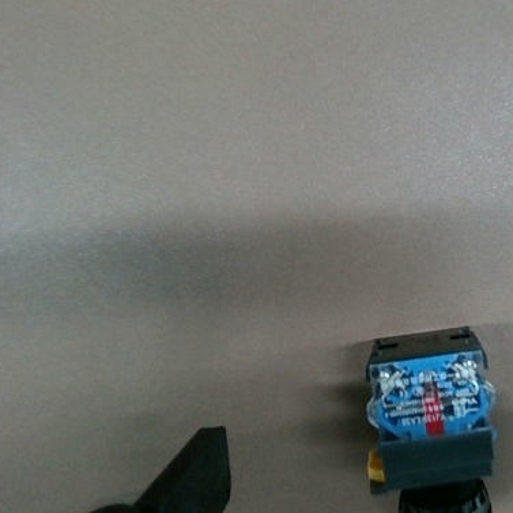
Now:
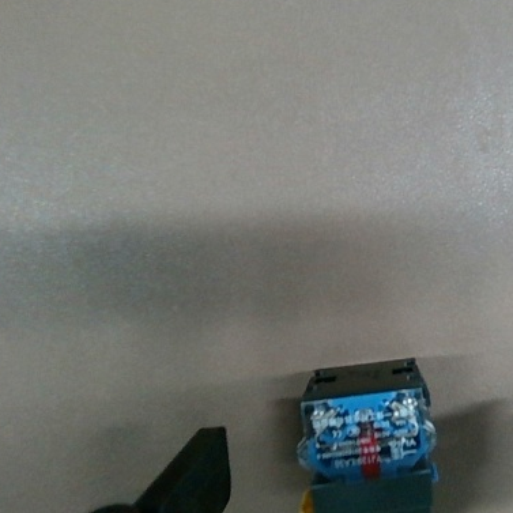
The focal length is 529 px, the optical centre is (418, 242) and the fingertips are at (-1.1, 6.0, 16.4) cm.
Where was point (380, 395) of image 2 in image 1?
[442, 358]
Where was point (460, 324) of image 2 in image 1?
[511, 293]
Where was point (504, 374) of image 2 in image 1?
out of view
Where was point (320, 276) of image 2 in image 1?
[378, 251]
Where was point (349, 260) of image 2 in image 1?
[404, 235]
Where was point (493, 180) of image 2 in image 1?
out of view
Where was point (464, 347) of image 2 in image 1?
out of view
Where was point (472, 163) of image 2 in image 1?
out of view
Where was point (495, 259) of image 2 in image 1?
out of view
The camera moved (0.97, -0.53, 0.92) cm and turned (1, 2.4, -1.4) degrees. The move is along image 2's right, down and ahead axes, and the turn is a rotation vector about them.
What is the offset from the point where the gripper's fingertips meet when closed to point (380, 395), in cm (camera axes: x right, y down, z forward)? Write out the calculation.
Same point in image 1: (442, 358)
Lens distortion: small
Without the rotation = (442, 358) rotated by (-1, -2.4, 1.4) degrees = (417, 368)
Disparity in x = 417 - 380 = 37 px
Pixels from centre = 417 - 418 = -1 px
Depth = (focal length * move right - pixels from centre * move ahead) / disparity = (529 * 0.97 - (-1) * 0.92) / 37 = (513.13 - (-0.92)) / 37 = 514.05 / 37 = 13.9 cm
Right of the camera = (x - centre x) * depth / focal length = (380 - 418) * 13.9 / 529 = -1.0 cm
Down from the camera = (y - centre y) * depth / focal length = (395 - 242) * 13.9 / 529 = 4.0 cm
From the fingertips = (right, down, depth) - fingertips = (-1.0, 4.0, 13.9) - (-1.1, 6.0, 16.4) = (0.1, -2.0, -2.5) cm
Between the fingers? no
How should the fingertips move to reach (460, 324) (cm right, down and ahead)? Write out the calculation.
Same point in image 1: (511, 293)
Lens distortion: small
Without the rotation = (511, 293) rotated by (-1, -2.4, 1.4) degrees = (487, 304)
Disparity in x = 487 - 460 = 27 px
Pixels from centre = 487 - 418 = 69 px
Depth = (focal length * move right - pixels from centre * move ahead) / disparity = (529 * 0.97 - 69 * 0.92) / 27 = (513.13 - 63.48) / 27 = 449.65 / 27 = 16.7 cm
Right of the camera = (x - centre x) * depth / focal length = (460 - 418) * 16.7 / 529 = 1.3 cm
Down from the camera = (y - centre y) * depth / focal length = (324 - 242) * 16.7 / 529 = 2.6 cm
From the fingertips = (right, down, depth) - fingertips = (1.3, 2.6, 16.7) - (-1.1, 6.0, 16.4) = (2.4, -3.4, 0.3) cm
Between the fingers? no
